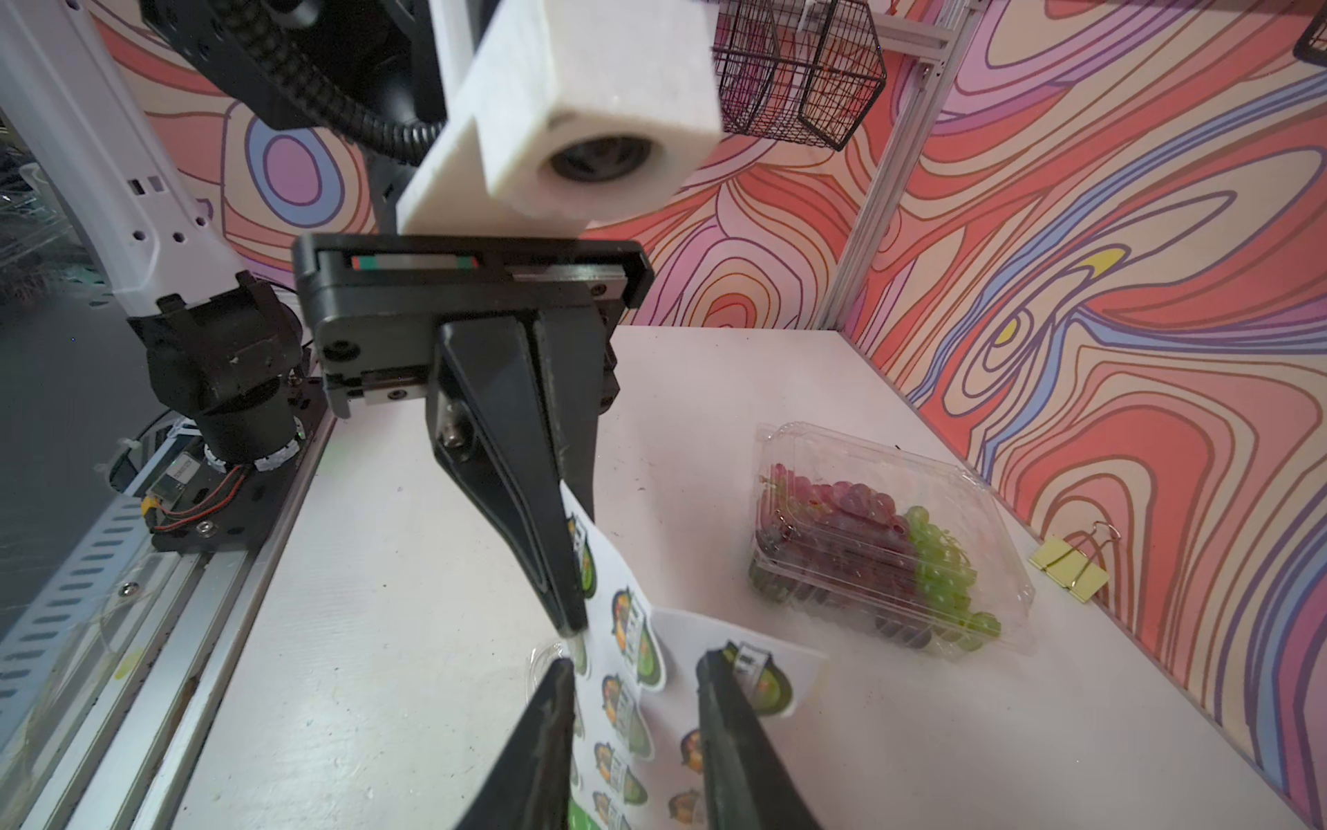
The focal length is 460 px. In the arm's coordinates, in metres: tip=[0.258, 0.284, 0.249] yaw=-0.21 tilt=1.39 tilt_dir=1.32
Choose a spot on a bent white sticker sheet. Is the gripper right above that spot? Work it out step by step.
Bent white sticker sheet: at (668, 639)
Where the gripper would land: (626, 723)
Gap right in the picture: about 0.004 m
Gap up in the picture: about 0.006 m
Picture right, in the arm's axes = (cos(yaw), sin(yaw)) = (cos(-0.21), sin(-0.21)) = (0.978, -0.208)
Picture up, in the arm's axes = (-sin(yaw), cos(yaw)) = (0.208, 0.978)
Move = gap right * picture right + gap up * picture up = 0.004 * (0.978, -0.208) + 0.006 * (0.208, 0.978) = (0.005, 0.005) m
Target = tip + move = (0.258, 0.284) + (0.005, 0.005) = (0.263, 0.289) m
Length of the move = sqrt(0.005^2 + 0.005^2) = 0.007 m
Lined up (within 0.02 m)? 0.007 < 0.02, so yes
